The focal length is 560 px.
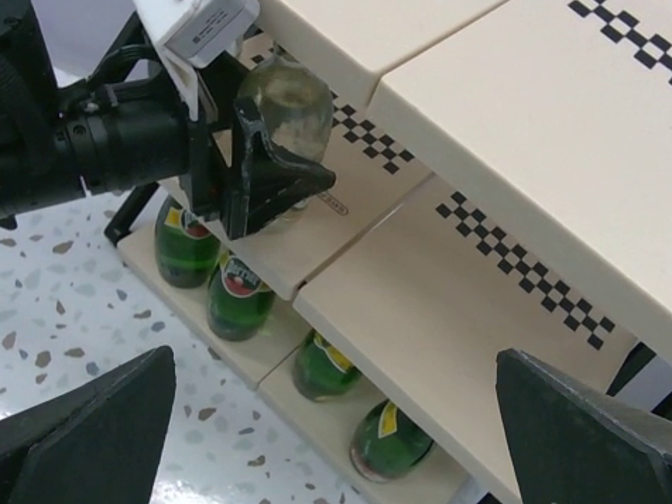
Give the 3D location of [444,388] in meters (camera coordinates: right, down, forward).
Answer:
(0.079, 0.101, 0.401)

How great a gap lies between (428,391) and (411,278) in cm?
9.7

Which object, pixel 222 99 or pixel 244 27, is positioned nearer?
pixel 244 27

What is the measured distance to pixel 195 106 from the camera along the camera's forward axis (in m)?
0.28

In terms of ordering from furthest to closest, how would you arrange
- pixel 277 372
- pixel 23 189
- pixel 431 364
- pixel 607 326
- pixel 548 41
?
pixel 277 372 > pixel 607 326 > pixel 431 364 > pixel 548 41 > pixel 23 189

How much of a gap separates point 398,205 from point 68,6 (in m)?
0.55

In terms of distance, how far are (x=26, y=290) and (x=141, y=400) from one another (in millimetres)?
568

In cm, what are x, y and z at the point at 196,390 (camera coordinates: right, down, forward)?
(-15.0, 14.9, 59.0)

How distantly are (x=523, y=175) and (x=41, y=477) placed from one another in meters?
0.22

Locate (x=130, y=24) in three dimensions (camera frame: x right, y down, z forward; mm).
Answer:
(-112, -124, 310)

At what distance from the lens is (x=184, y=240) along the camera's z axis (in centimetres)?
55.1

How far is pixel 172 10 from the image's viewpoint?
9.58 inches

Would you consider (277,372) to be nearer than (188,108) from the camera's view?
No

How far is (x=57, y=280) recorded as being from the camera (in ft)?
2.04

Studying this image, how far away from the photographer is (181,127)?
0.31 m

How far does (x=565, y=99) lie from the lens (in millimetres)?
285

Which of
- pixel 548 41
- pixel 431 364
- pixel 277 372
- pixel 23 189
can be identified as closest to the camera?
pixel 23 189

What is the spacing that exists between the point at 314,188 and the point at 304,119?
0.166 feet

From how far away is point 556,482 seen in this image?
10.3 cm

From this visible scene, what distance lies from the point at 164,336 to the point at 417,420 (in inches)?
13.06

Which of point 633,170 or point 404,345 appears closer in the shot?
point 633,170

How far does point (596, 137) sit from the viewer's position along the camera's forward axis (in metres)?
0.27

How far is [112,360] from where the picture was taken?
586 millimetres
